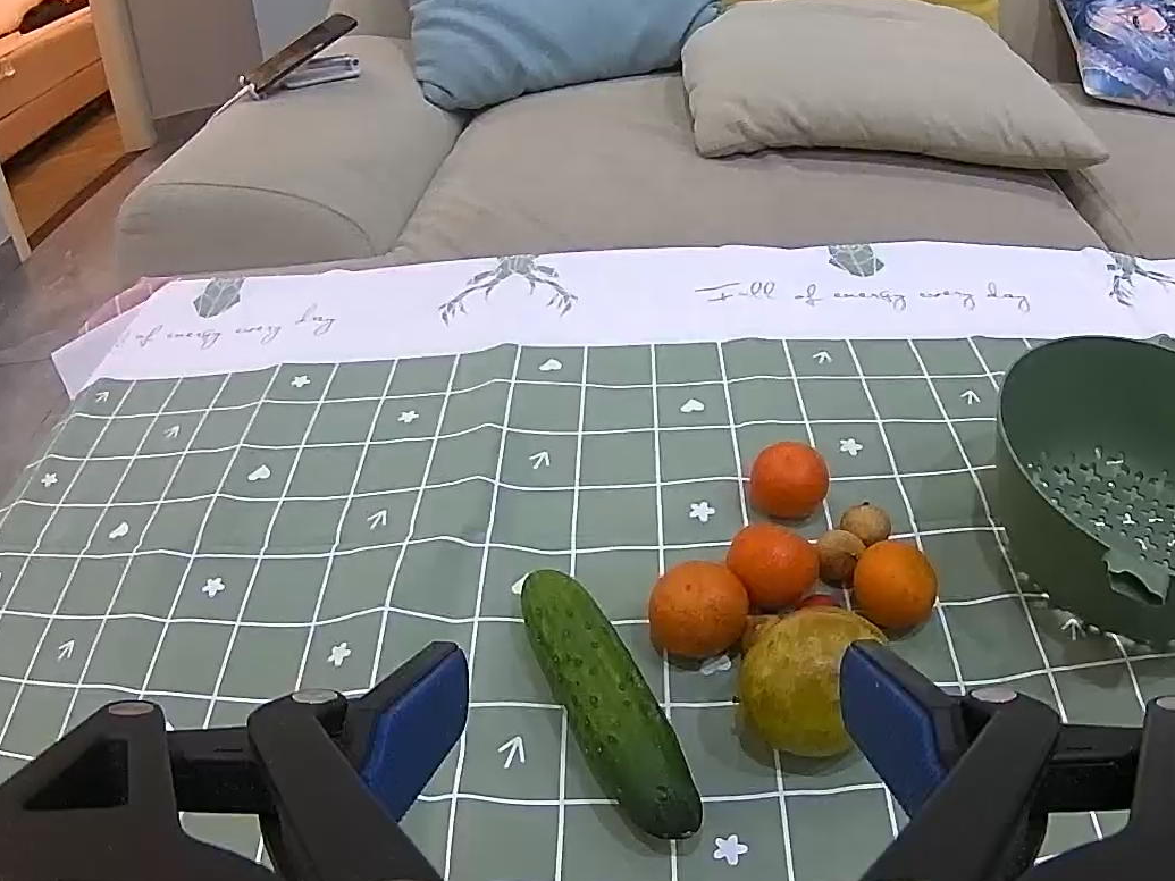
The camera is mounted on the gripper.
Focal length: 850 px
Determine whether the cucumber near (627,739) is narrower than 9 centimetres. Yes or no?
yes

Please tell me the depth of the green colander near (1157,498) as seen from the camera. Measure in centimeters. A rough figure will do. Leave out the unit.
46

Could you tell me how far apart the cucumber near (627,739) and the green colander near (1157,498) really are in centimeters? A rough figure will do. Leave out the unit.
36

